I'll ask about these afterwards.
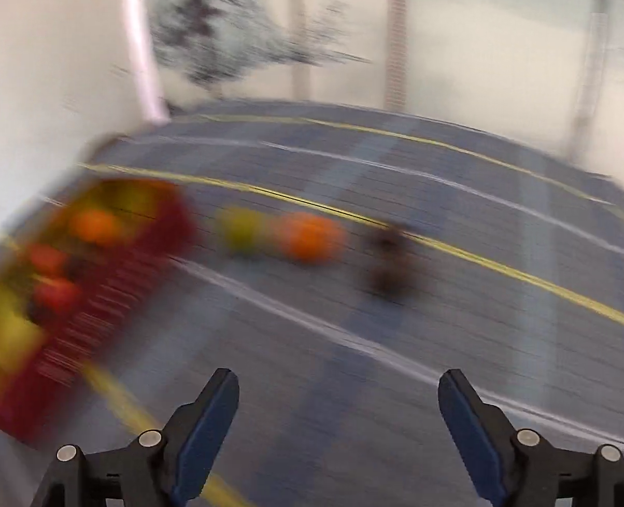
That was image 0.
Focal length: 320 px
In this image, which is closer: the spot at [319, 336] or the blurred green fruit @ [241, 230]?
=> The spot at [319, 336]
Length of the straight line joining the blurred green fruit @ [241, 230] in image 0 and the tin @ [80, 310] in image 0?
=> Approximately 4.9 in
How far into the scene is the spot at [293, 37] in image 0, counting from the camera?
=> Approximately 39.3 in
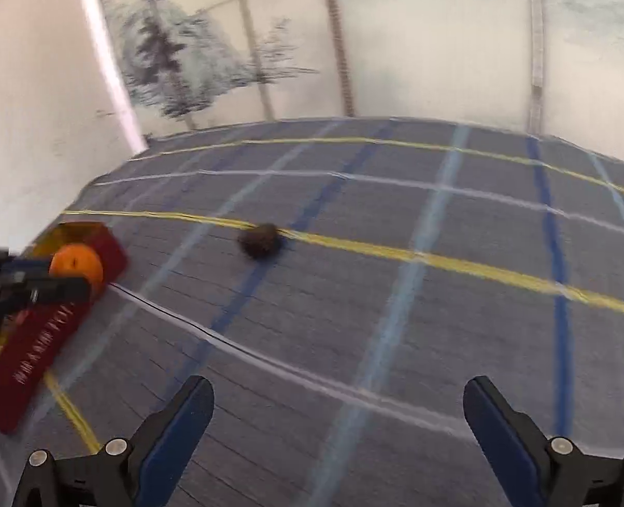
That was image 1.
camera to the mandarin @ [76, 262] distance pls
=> Approximately 9.3 in
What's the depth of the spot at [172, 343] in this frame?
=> Approximately 7.7 in
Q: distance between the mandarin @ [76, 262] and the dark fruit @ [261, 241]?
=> Approximately 7.1 in
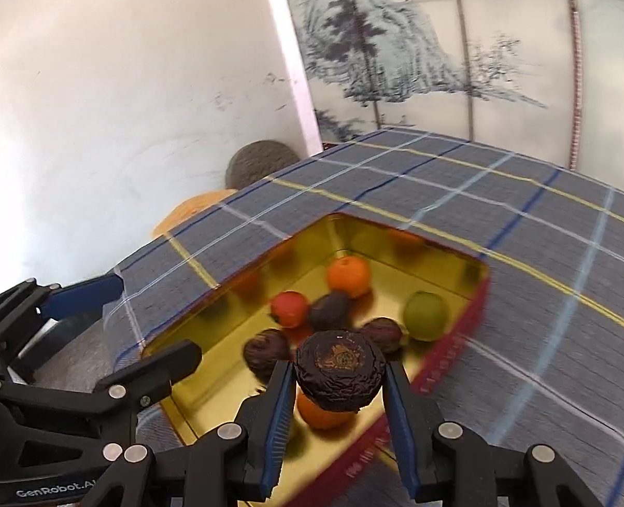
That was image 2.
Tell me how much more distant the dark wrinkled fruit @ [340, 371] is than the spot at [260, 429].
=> Approximately 1.2 in
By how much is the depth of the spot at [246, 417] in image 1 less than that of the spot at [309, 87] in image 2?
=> 59.5 in
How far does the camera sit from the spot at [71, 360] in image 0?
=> Approximately 6.1 in
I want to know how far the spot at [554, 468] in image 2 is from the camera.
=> Approximately 1.8 in
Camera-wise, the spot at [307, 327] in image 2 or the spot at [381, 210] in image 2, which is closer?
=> The spot at [307, 327] in image 2
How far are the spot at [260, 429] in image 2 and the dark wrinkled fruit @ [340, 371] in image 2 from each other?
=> Approximately 1.5 in
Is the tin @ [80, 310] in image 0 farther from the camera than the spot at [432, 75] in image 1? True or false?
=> False
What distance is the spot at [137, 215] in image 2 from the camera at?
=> Approximately 58.6 in
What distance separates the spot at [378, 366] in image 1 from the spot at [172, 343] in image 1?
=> Approximately 5.4 in
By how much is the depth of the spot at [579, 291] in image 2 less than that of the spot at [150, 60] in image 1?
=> 40.2 in
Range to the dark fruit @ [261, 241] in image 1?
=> Approximately 9.2 in
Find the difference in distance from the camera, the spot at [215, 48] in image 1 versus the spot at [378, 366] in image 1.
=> Approximately 36.5 in
